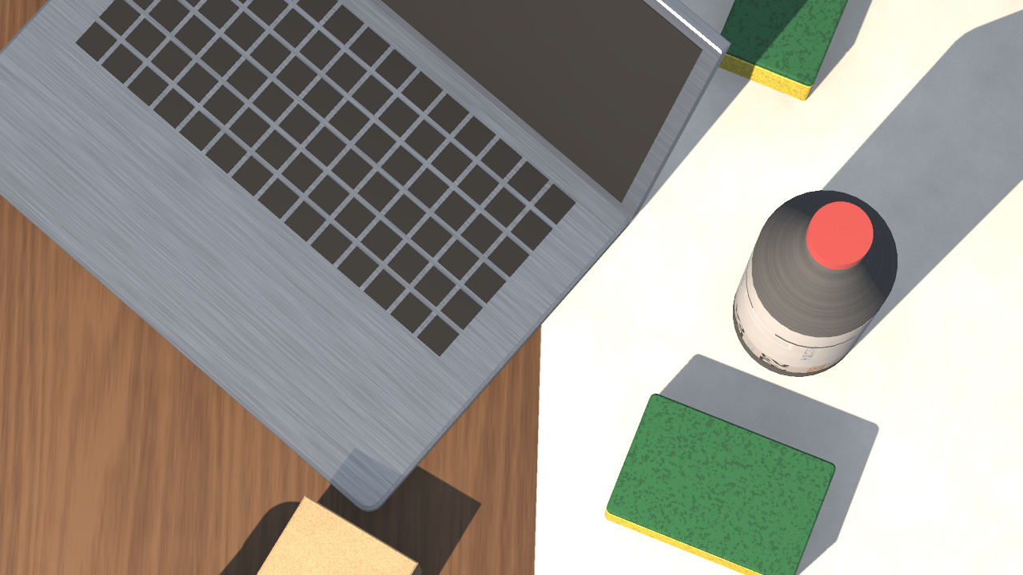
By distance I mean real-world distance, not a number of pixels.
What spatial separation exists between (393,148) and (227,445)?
0.18m

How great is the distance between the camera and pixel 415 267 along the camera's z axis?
60.38 inches

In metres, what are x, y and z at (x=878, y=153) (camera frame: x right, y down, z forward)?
(0.199, -0.073, 1.558)

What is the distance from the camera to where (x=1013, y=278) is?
154.5cm

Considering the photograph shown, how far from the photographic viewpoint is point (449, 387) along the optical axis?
1.52m

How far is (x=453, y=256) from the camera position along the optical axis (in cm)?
153.5

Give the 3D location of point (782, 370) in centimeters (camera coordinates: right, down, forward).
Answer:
(14.4, 4.4, 152.4)

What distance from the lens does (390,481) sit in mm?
1514

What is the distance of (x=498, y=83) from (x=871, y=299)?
0.855ft

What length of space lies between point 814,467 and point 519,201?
21.3 centimetres

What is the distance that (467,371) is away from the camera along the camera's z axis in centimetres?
152.4

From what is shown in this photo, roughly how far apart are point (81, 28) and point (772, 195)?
1.266 ft

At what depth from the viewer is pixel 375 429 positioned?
151.9 cm

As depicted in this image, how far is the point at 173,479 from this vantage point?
1.53m

